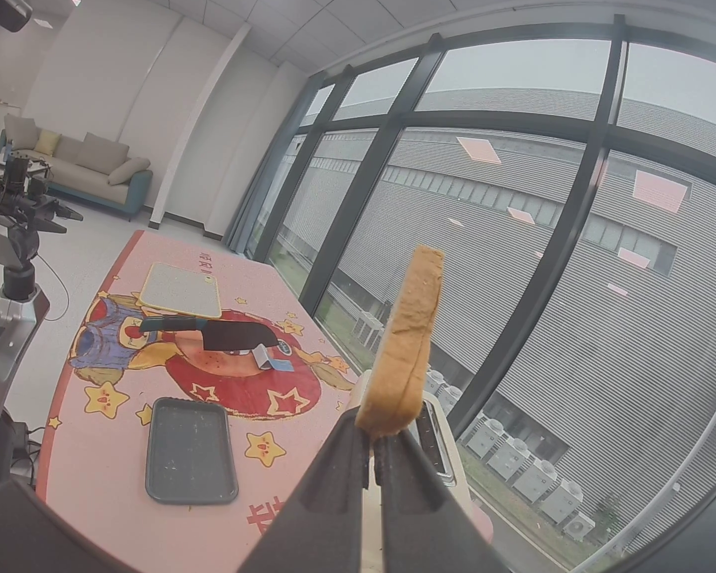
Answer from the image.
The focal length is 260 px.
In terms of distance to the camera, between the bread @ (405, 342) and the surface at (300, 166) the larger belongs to the surface at (300, 166).
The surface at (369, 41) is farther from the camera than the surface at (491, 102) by 29.3 in.
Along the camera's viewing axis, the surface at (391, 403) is 2.6 in out.
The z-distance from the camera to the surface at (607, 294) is 28.7 in.
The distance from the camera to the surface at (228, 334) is 19.4 in.
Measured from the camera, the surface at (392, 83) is 79.1 in away.
